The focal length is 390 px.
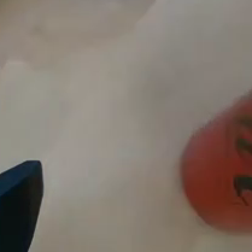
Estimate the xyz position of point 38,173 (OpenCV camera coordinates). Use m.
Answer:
(-0.023, 0.012, 0.104)

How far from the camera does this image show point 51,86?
215 mm

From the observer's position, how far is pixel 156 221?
0.206 meters

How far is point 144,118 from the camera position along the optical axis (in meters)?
0.220

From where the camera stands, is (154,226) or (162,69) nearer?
(154,226)

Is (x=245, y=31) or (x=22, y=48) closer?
(x=22, y=48)

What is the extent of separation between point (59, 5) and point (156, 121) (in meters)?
0.089

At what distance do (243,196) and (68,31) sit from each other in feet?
0.444

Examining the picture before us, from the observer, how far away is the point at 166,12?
0.239 meters

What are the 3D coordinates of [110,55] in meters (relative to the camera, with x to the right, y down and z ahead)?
(-0.009, -0.041, 0.226)

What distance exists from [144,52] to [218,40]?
0.050 metres

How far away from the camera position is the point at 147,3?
23.9 cm

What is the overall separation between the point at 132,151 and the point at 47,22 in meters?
0.089

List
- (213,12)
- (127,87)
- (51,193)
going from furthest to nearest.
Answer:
(213,12) > (127,87) > (51,193)

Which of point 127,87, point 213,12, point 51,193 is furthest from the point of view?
point 213,12

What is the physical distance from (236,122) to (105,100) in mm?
89

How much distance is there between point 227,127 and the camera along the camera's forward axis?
0.520 ft

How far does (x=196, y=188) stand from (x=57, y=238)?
0.239 ft

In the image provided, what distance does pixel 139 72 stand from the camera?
0.226 meters

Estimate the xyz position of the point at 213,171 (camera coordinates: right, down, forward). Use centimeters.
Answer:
(3.9, 2.0, 17.1)

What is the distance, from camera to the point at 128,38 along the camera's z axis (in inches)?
9.06

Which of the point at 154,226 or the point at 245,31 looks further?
the point at 245,31

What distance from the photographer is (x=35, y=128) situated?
0.208 metres
